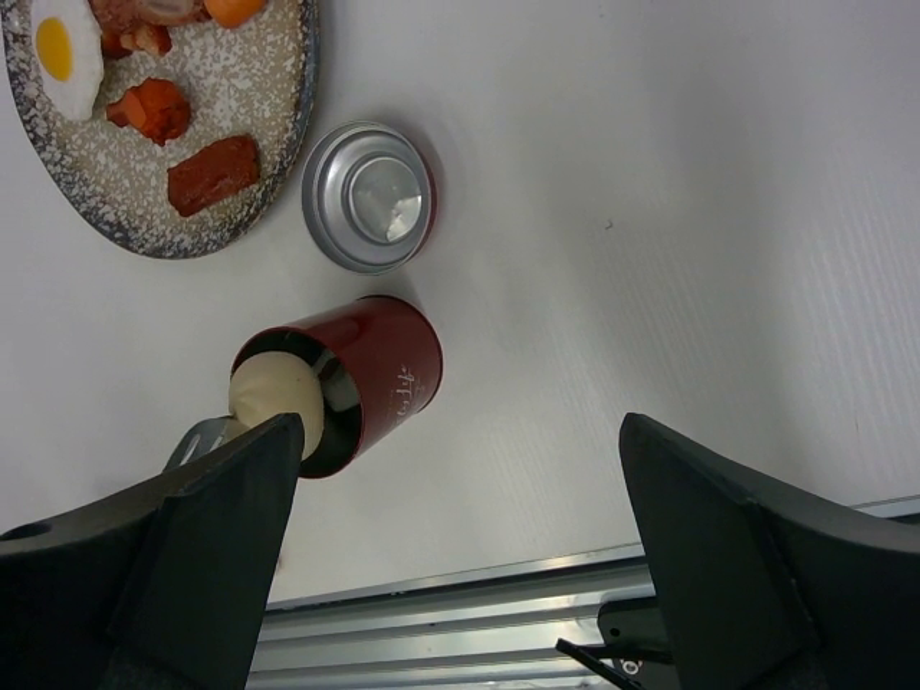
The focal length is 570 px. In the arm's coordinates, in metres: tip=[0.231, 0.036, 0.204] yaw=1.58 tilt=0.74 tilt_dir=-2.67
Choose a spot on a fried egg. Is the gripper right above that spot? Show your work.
Fried egg: pixel (65, 29)
Going straight down, the gripper lands at: (590, 313)
Error right in the picture: about -0.348 m
Error up in the picture: about 0.181 m
Picture right, in the arm's axes = (cos(yaw), sin(yaw)) = (cos(1.58), sin(1.58)) = (-0.009, 1.000)
Picture up, in the arm's axes = (-sin(yaw), cos(yaw)) = (-1.000, -0.009)
Move = error right * picture right + error up * picture up = -0.348 * (-0.009, 1.000) + 0.181 * (-1.000, -0.009) = (-0.178, -0.350) m
Target = tip + move = (0.231, 0.036) + (-0.178, -0.350) = (0.053, -0.314) m
Length of the move = sqrt((-0.178)^2 + (-0.350)^2) = 0.393 m
Lined up (within 0.02 m)? 0.393 >= 0.02, so no
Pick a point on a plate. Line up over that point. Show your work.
Plate: pixel (247, 78)
Going straight down, the gripper lands at: (590, 313)
Error right in the picture: about -0.221 m
Error up in the picture: about 0.144 m
Picture right, in the arm's axes = (cos(yaw), sin(yaw)) = (cos(1.58), sin(1.58)) = (-0.009, 1.000)
Picture up, in the arm's axes = (-sin(yaw), cos(yaw)) = (-1.000, -0.009)
Move = error right * picture right + error up * picture up = -0.221 * (-0.009, 1.000) + 0.144 * (-1.000, -0.009) = (-0.142, -0.222) m
Target = tip + move = (0.231, 0.036) + (-0.142, -0.222) = (0.089, -0.186) m
Length of the move = sqrt((-0.142)^2 + (-0.222)^2) = 0.264 m
Lined up before moving (within 0.02 m)? 0.264 >= 0.02, so no
